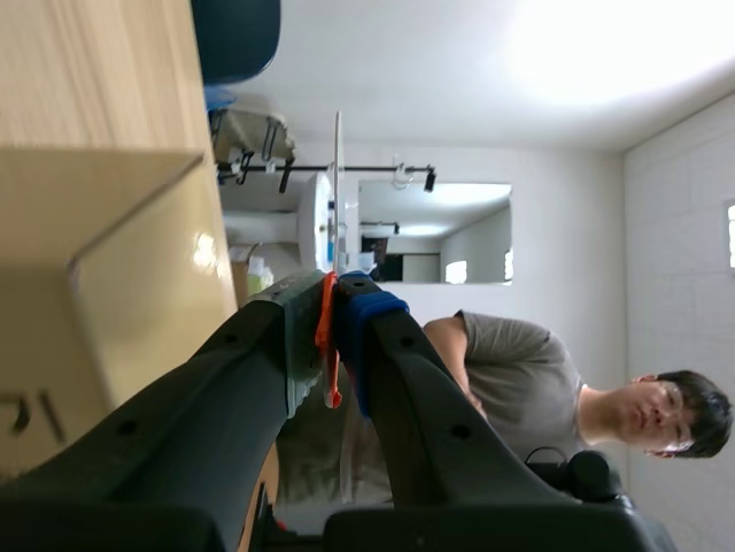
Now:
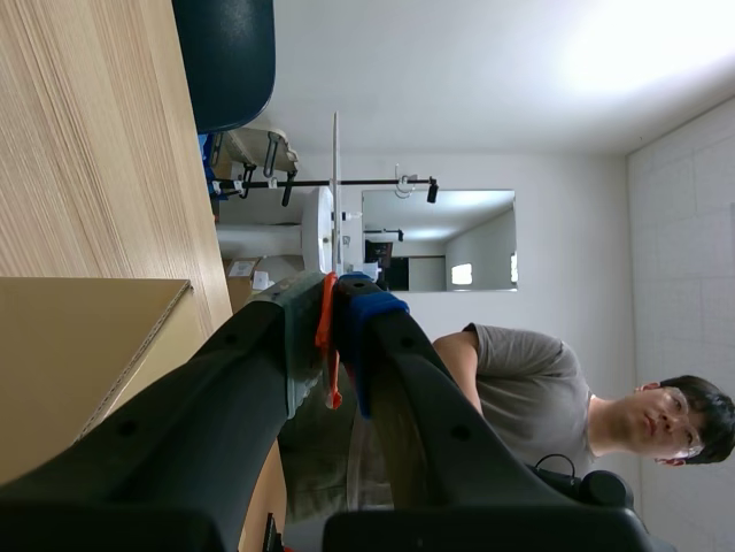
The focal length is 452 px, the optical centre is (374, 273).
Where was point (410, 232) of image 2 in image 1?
[406, 227]
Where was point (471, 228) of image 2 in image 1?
[467, 225]
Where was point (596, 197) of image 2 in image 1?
[592, 194]
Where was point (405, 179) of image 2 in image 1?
[403, 168]
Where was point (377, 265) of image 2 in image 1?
[372, 257]
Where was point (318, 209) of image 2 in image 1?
[315, 198]
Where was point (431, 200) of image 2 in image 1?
[428, 189]
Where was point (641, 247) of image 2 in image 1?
[634, 245]
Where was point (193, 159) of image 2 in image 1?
[198, 109]
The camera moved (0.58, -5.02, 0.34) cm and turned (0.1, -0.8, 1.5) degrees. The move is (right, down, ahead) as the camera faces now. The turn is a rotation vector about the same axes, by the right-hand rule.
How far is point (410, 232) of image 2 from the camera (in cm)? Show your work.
In image 1: (406, 227)
Lens distortion: small
Corrected for the turn = (406, 227) rotated by (-0.1, 0.8, -1.5) degrees = (411, 227)
Parallax in y = 227 − 232 = -5 px, too small to triangulate
Depth ≈ 267.3 cm
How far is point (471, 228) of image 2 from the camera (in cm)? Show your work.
In image 1: (467, 225)
Lens distortion: small
Corrected for the turn = (467, 225) rotated by (-0.1, 0.8, -1.5) degrees = (472, 223)
Parallax in y = 223 − 228 = -5 px, too small to triangulate
Depth ≈ 267.1 cm
